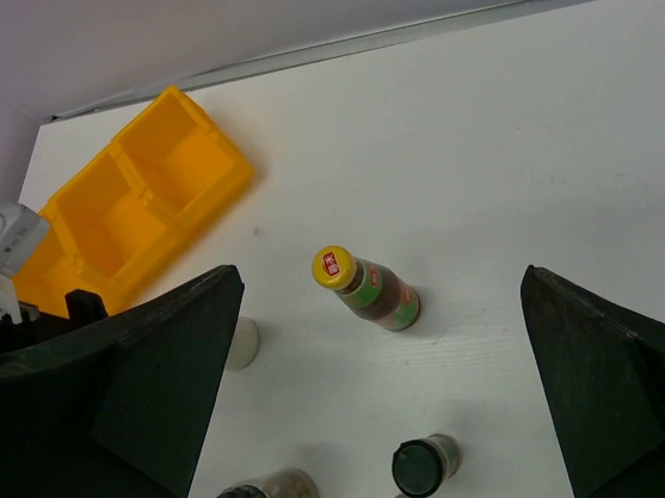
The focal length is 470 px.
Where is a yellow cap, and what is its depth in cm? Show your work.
Location: (336, 265)
Opposite edges: (314, 258), (353, 277)
Apparent size = √((353 - 314)² + (277 - 258)²) = 43 px
Actual size ≈ 3.3 cm
Depth = focal length × actual size / apparent size = 470 × 3.3 / 43 = 36.1 cm
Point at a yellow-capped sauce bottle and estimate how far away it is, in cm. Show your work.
Location: (367, 286)
Opposite edges: (350, 308), (382, 267)
Apparent size = √((382 - 350)² + (308 - 267)²) = 52 px
Actual size ≈ 4.5 cm
Depth = focal length × actual size / apparent size = 470 × 4.5 / 52 = 40.7 cm
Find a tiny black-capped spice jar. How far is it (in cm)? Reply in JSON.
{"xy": [425, 462], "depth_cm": 36.2}
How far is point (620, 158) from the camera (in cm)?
50.3
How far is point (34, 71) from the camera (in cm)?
76.8
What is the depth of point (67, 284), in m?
0.681
